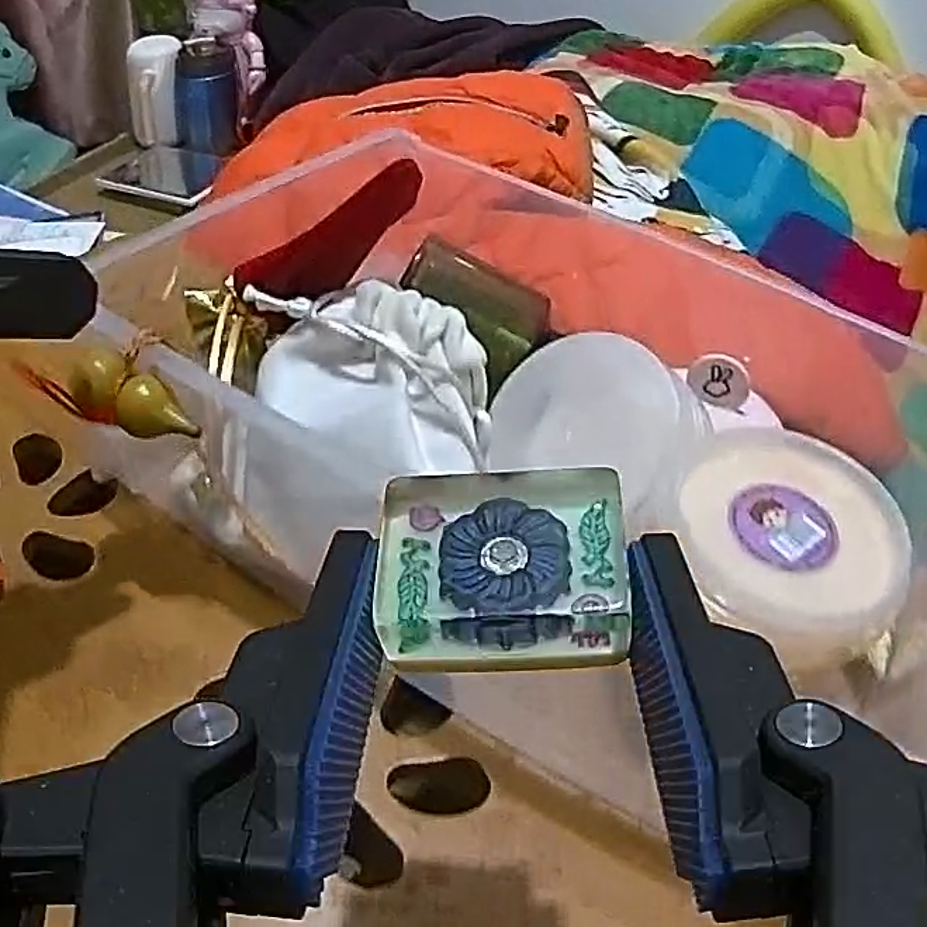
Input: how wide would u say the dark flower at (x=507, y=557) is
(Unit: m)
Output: Close to 0.018 meters.
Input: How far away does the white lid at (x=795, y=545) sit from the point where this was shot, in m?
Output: It's roughly 0.195 meters from the lens.
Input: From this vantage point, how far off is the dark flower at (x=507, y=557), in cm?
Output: About 11.6 centimeters from the camera.
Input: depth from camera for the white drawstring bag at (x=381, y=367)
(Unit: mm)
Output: Looks like 232 millimeters.
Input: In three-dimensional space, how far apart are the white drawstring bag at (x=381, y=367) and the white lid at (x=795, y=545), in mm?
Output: About 116 millimeters.
